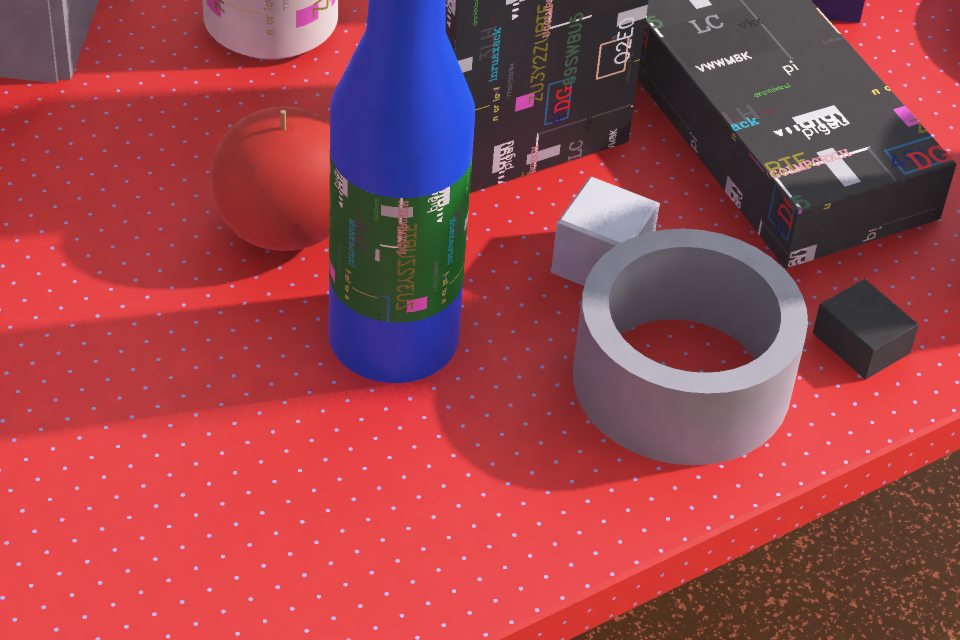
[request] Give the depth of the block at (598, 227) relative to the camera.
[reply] Approximately 100.4 cm
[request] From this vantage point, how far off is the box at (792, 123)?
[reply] Approximately 105.7 cm
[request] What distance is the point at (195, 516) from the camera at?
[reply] Approximately 92.2 cm
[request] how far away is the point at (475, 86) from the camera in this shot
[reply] Approximately 101.5 cm
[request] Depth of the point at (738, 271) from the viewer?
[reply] Approximately 98.2 cm
